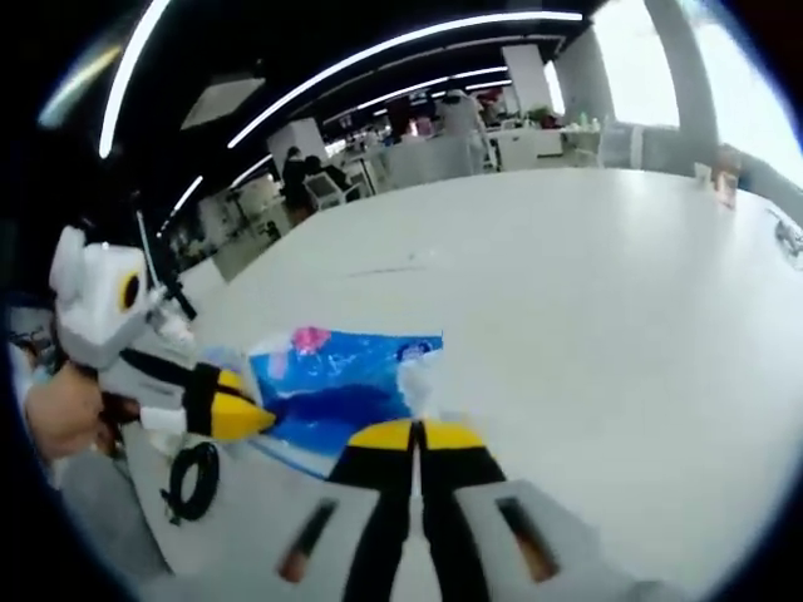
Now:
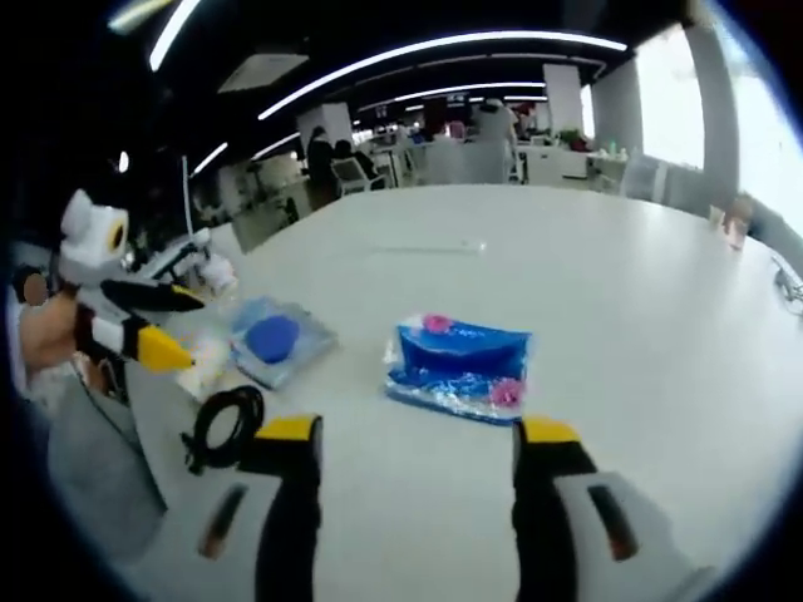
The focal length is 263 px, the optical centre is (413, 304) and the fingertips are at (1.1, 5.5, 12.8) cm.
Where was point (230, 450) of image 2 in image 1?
[194, 505]
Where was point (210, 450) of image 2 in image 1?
[183, 504]
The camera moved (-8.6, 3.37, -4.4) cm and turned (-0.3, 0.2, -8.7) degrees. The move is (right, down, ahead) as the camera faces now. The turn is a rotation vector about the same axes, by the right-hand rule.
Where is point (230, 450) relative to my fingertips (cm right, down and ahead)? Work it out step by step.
Same point in image 1: (194, 505)
Lens distortion: too large to triangulate
Depth: about 18.8 cm
Right of the camera: about -18.7 cm
Down from the camera: about 14.9 cm
Offset = (right, down, depth) - fingertips = (-18.7, 14.9, 18.8) - (1.1, 5.5, 12.8) = (-19.8, 9.4, 6.0) cm
If I closed now, would that point be between the fingertips? no
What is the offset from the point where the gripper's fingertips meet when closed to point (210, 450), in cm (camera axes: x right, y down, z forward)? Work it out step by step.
Same point in image 1: (183, 504)
Lens distortion: too large to triangulate
Depth: about 18.3 cm
Right of the camera: about -21.6 cm
Down from the camera: about 15.6 cm
Offset = (right, down, depth) - fingertips = (-21.6, 15.6, 18.3) - (1.1, 5.5, 12.8) = (-22.7, 10.1, 5.5) cm
If I closed now, would that point be between the fingertips? no
